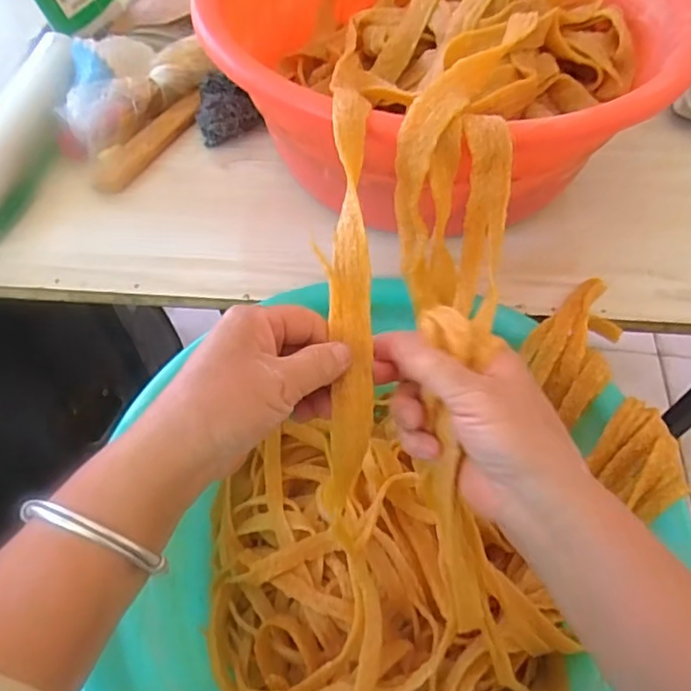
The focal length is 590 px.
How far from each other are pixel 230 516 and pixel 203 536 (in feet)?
0.154

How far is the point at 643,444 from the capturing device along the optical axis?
1.430 ft

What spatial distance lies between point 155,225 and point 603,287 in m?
0.433

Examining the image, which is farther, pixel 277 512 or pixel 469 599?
pixel 277 512

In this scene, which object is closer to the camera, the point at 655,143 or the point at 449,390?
the point at 449,390

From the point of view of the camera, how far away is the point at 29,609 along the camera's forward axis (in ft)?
0.775

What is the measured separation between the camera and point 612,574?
0.283m

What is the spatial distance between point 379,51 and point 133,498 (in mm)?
480

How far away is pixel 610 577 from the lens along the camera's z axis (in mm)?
284

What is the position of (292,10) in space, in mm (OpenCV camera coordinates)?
(-59, -369, 647)

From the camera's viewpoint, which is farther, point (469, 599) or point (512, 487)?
point (469, 599)

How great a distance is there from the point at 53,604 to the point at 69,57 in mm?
634

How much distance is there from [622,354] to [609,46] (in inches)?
41.18

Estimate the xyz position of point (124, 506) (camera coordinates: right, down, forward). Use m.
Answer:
(-0.099, 0.072, 0.262)

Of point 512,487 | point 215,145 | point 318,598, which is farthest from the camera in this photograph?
point 215,145

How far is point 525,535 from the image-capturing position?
307 mm

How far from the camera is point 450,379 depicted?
0.308 meters

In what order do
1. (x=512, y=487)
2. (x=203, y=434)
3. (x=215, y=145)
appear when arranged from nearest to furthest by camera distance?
(x=203, y=434) < (x=512, y=487) < (x=215, y=145)

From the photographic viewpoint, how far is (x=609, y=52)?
21.68 inches

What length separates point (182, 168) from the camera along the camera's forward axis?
24.59 inches

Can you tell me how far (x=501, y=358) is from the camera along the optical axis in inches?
12.90

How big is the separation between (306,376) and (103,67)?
53.3 centimetres

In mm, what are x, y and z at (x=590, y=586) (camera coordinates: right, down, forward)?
(122, 120, 292)
